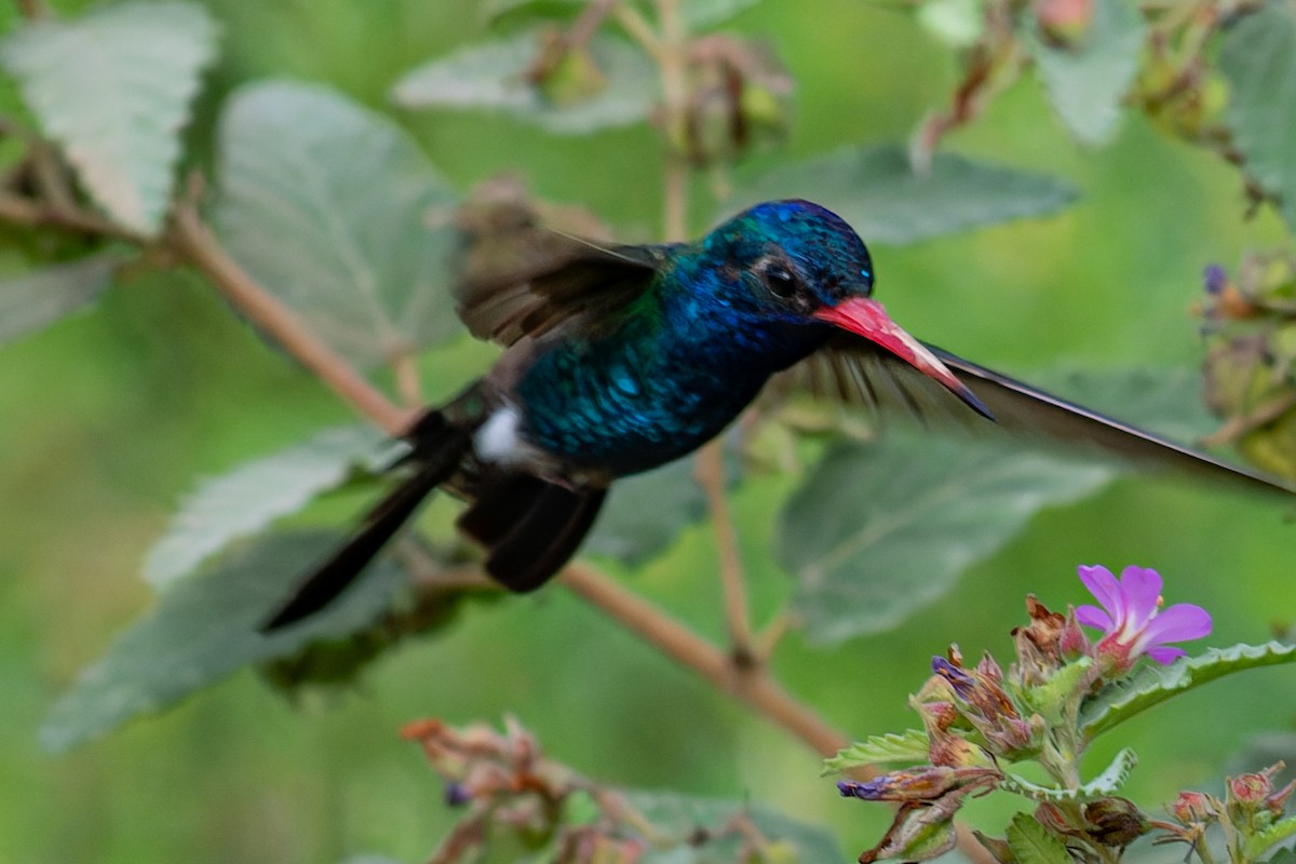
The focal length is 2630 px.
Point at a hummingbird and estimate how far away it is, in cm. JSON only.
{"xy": [674, 378], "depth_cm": 25.3}
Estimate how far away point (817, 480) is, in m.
0.31
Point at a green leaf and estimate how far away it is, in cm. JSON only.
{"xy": [212, 636], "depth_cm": 29.8}
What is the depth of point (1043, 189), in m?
0.29
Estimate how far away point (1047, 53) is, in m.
0.27
